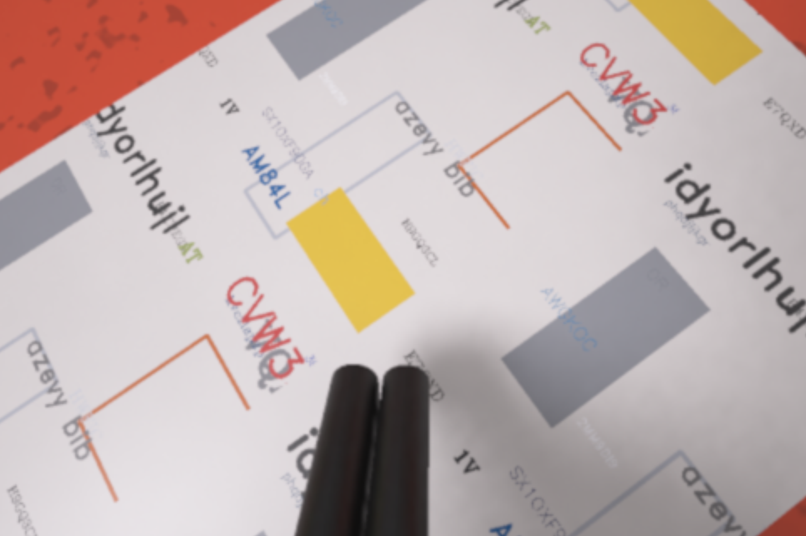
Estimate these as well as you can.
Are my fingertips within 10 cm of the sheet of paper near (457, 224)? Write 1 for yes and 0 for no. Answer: 1
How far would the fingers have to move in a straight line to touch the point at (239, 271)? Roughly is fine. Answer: 6 cm.
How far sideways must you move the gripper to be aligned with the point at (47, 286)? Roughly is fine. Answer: Left 10 cm.
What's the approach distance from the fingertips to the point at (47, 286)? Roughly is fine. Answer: 4 cm.
